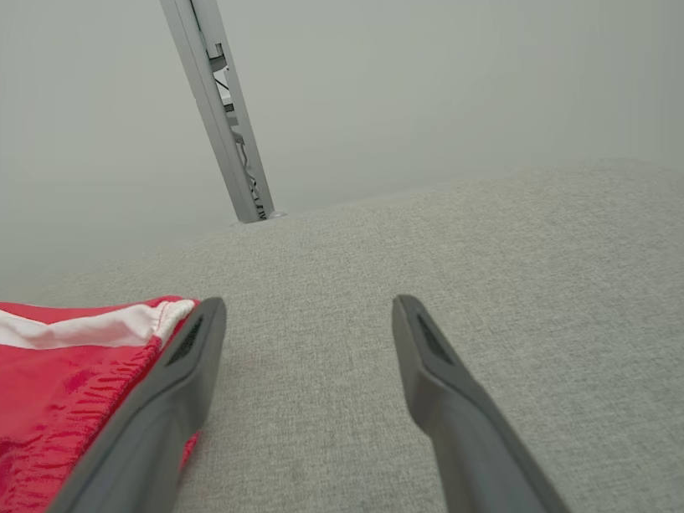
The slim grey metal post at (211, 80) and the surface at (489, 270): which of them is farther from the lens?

The slim grey metal post at (211, 80) is farther.

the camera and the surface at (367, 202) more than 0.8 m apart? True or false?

False

